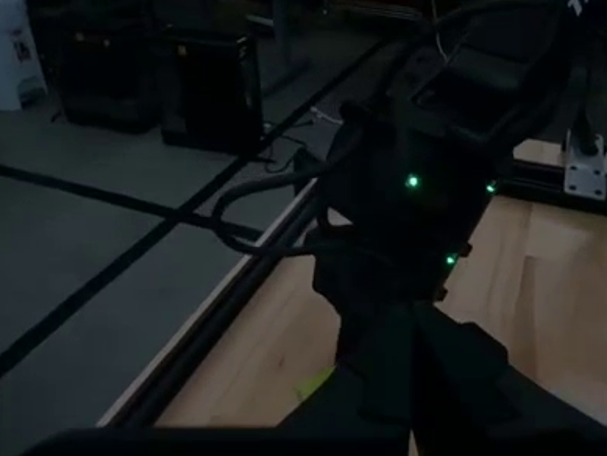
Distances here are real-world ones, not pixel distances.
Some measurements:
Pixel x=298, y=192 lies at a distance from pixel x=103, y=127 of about 2.50 m.
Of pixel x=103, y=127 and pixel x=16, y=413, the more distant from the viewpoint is pixel x=103, y=127.
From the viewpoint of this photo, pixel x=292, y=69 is 3.30 m away.
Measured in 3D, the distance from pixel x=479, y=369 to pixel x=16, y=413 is 1.64 m.
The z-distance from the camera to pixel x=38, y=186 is 2.40 m.
